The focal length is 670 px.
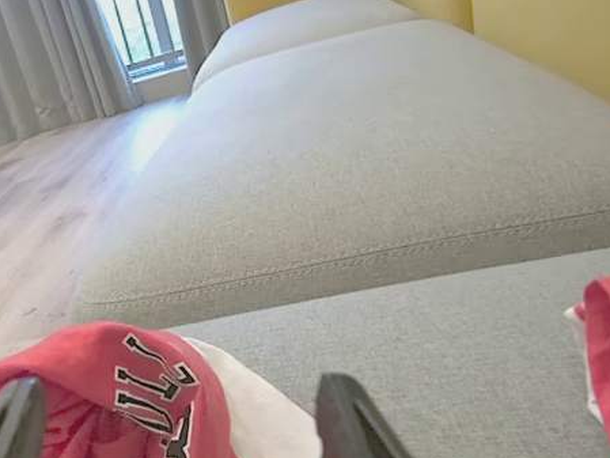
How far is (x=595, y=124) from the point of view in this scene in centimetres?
67.1

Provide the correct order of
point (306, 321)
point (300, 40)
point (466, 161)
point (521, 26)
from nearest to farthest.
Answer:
point (306, 321) → point (466, 161) → point (521, 26) → point (300, 40)

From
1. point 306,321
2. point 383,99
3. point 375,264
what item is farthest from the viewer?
point 383,99

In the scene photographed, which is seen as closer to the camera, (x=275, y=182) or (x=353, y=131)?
(x=275, y=182)

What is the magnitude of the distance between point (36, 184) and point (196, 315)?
2.285 m

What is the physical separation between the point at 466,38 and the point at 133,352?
110.7cm

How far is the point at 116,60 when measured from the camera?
3657 millimetres

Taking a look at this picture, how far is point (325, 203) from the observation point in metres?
0.608

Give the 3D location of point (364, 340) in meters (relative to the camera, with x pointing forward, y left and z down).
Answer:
(0.340, -0.029, 0.056)

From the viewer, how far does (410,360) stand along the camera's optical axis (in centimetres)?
31.2

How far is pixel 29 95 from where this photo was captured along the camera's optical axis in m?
3.694

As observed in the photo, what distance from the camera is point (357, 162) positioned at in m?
0.658

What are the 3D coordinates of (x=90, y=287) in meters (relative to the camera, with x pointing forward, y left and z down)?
(0.599, 0.198, 0.052)

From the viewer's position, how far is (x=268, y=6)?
2755 millimetres

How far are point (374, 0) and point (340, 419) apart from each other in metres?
2.109

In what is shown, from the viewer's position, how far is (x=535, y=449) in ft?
0.800

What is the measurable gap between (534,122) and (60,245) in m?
1.457

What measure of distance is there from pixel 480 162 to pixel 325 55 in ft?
2.397

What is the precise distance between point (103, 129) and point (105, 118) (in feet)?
0.811

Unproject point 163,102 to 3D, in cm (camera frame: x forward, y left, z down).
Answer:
(363.6, 75.6, -67.0)

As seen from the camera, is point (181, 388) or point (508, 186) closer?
point (181, 388)

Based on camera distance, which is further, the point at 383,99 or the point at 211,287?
the point at 383,99

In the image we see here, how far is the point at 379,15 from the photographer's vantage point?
177.3 cm
